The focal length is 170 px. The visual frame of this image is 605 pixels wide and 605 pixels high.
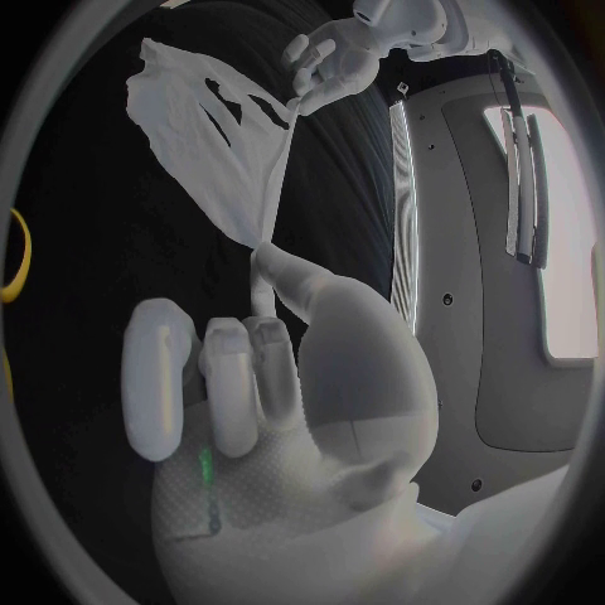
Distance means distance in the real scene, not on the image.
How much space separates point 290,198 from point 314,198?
0.463ft

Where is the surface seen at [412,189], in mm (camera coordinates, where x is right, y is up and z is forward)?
(1116, 872, 1296)

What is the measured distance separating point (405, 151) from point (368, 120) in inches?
25.81

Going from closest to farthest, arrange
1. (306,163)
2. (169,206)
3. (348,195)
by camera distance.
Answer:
(169,206) < (306,163) < (348,195)

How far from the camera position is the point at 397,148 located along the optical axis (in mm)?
1443

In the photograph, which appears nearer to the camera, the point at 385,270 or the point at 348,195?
the point at 348,195

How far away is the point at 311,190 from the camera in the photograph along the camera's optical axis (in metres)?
0.692

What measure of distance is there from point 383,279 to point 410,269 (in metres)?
0.272

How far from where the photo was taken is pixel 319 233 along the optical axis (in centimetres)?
74.3

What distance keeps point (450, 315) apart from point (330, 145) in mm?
1235

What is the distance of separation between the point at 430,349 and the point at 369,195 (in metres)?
1.024

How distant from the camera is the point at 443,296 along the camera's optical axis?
1027 millimetres

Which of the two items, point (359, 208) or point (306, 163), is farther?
point (359, 208)

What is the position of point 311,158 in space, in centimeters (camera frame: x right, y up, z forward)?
(6.5, 52.8, 67.6)

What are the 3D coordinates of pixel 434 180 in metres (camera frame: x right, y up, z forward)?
(1.277, 0.907, 1.135)

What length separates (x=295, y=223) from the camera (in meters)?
0.646

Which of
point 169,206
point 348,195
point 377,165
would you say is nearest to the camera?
point 169,206

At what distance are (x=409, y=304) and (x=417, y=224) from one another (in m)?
0.589

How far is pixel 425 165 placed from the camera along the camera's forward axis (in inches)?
47.46

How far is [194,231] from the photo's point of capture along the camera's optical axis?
0.395 m

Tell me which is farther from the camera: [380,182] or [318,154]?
[380,182]

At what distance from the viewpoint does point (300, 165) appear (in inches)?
25.10

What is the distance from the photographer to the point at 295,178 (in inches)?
24.63
